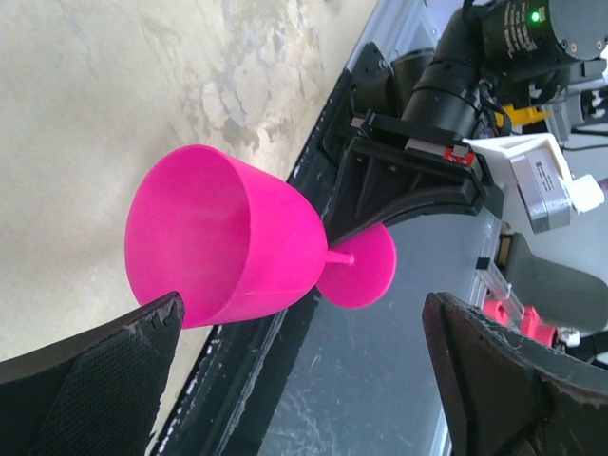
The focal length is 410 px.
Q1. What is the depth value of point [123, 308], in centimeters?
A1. 34.2 centimeters

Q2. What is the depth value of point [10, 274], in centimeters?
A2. 29.0 centimeters

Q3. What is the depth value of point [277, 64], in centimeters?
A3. 46.4 centimeters

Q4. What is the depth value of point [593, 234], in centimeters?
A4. 234.3 centimeters

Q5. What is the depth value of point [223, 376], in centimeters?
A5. 40.2 centimeters

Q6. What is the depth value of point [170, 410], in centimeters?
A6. 36.8 centimeters

